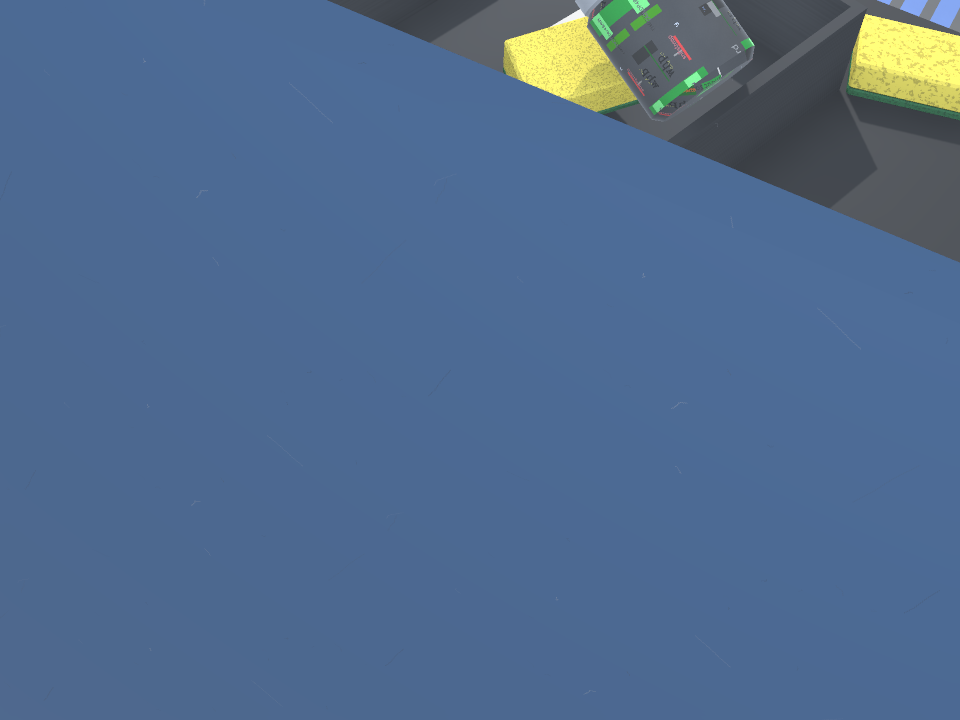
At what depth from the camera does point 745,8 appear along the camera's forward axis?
142.5 cm

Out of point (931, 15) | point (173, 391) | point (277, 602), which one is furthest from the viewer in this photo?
point (931, 15)

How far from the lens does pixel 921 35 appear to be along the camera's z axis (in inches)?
55.87

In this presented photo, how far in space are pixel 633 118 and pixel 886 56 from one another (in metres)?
0.19

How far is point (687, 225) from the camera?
0.49 meters

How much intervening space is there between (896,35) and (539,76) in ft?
0.93

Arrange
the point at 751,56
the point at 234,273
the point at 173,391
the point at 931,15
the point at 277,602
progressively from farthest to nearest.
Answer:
the point at 931,15
the point at 751,56
the point at 277,602
the point at 173,391
the point at 234,273

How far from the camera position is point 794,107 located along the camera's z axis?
4.477 feet

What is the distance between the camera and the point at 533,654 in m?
0.65

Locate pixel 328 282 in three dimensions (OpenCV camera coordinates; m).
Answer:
(-0.044, -0.022, 0.567)

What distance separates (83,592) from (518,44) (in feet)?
2.17

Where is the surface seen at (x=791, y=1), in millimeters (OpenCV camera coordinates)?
(220, -253, 1392)

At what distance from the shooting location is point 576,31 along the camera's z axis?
132.3cm

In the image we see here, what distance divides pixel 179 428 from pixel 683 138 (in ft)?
2.16

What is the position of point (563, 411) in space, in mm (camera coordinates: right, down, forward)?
(24, 15, 559)

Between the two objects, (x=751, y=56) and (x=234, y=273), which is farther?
(x=751, y=56)

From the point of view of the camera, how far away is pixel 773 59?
1.42 m

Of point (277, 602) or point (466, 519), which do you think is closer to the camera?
point (466, 519)

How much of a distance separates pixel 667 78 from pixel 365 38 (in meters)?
0.75

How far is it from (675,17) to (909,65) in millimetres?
241

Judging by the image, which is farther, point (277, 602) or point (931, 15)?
point (931, 15)

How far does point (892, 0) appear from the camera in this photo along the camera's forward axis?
2699 millimetres

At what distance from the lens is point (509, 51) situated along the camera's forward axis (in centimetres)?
131.8
